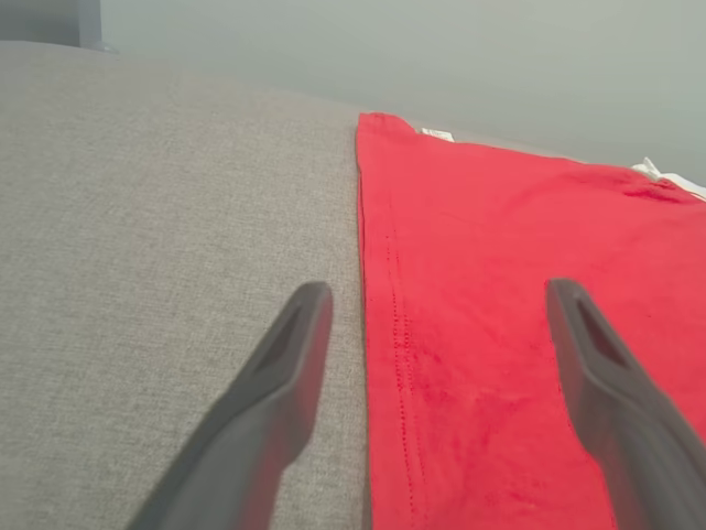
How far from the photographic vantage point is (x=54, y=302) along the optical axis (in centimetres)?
23.1

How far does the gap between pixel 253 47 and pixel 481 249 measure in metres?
0.508

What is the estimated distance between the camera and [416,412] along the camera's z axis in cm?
21.2

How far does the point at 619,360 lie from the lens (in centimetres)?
7.9

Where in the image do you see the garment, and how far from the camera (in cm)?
(680, 355), 25.6 cm

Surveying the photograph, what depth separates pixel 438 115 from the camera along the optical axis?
2.345 feet

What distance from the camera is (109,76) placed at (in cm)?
39.8

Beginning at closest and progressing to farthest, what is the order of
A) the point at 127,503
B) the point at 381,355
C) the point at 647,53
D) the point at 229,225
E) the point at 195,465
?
the point at 195,465 < the point at 127,503 < the point at 381,355 < the point at 229,225 < the point at 647,53

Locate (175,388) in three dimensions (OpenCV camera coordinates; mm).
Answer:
(-62, 44, 210)

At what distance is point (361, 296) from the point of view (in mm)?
258

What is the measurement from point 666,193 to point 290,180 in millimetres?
302

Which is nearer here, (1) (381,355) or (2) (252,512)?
(2) (252,512)

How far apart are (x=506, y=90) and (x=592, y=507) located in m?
0.600

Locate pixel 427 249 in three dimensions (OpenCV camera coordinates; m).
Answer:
(0.039, -0.008, 0.288)

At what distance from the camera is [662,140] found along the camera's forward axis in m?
0.711

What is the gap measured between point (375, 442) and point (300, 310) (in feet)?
0.376

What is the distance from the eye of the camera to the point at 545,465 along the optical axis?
0.667 ft

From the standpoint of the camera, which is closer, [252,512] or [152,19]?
[252,512]
